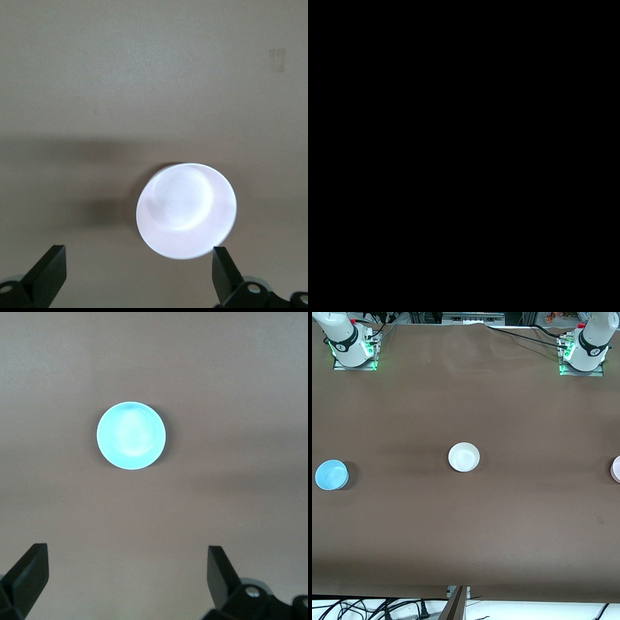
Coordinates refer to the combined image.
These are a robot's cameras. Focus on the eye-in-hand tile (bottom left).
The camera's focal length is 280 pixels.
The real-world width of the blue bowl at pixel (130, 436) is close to 124 mm.
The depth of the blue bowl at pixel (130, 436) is 519 mm.
